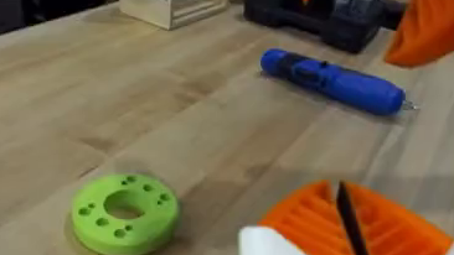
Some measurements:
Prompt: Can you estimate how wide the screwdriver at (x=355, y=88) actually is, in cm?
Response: 4.5 cm, roughly.

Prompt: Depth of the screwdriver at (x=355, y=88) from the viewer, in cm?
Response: Roughly 60.5 cm.

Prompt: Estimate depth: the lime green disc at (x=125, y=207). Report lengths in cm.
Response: About 40.0 cm from the camera.

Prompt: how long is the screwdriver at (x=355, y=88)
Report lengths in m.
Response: About 0.237 m.

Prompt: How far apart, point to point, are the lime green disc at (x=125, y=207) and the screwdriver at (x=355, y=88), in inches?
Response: The distance is about 14.3 in.

